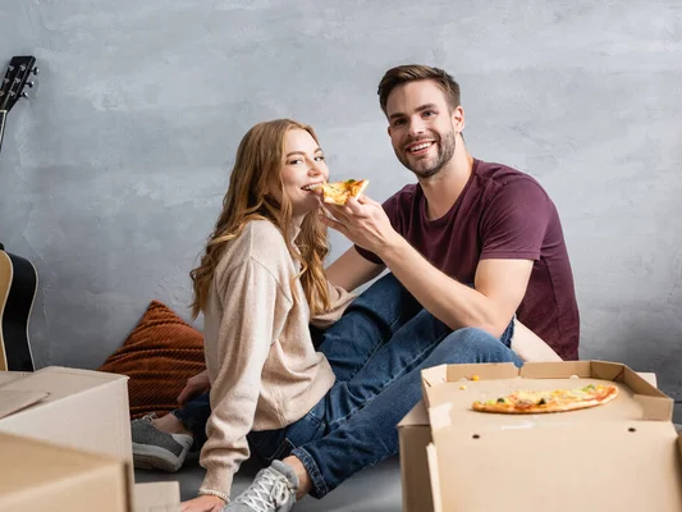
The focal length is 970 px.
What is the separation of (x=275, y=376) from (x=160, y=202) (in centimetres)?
123

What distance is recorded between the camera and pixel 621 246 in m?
2.98

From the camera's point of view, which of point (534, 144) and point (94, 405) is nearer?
point (94, 405)

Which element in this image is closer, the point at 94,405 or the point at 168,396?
the point at 94,405

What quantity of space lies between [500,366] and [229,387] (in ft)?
2.14

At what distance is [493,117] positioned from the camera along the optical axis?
298 cm

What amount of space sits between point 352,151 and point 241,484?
1200 mm

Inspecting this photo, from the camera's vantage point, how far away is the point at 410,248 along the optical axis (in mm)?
2194

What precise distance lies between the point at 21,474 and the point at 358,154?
2.44m

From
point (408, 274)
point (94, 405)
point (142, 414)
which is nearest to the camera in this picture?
point (94, 405)

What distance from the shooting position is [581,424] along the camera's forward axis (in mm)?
1300

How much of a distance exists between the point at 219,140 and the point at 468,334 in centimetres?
139

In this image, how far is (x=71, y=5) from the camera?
321cm

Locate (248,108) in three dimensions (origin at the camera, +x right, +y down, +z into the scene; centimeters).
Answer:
(-30, -48, 313)

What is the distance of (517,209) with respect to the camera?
2.36m

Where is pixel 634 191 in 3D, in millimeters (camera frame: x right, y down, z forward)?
(890, -196, 2946)

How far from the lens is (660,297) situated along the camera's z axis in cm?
298

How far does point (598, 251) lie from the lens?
2995 millimetres

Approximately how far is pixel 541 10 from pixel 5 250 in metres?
1.95

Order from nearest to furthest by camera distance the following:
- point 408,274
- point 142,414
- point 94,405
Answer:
point 94,405 < point 408,274 < point 142,414

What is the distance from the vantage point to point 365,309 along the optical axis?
2500mm

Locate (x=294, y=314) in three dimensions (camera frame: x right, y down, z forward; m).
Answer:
(-0.10, 0.13, 2.18)
